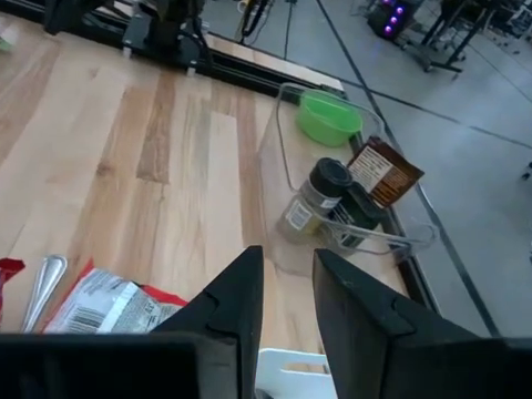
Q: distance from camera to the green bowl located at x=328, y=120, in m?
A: 0.601 m.
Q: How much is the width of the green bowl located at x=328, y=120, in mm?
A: 106 mm.
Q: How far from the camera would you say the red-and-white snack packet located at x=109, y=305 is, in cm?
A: 27.2 cm.
